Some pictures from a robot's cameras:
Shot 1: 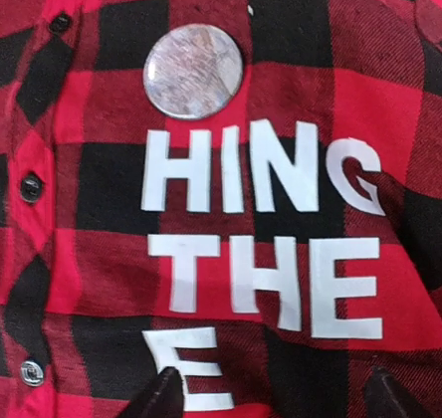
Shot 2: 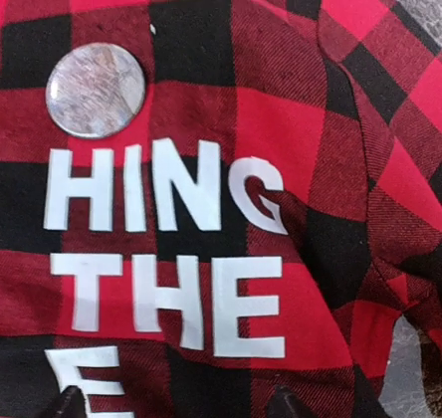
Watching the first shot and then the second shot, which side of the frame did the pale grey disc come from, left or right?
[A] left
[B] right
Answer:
B
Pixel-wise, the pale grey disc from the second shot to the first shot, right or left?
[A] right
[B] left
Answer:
A
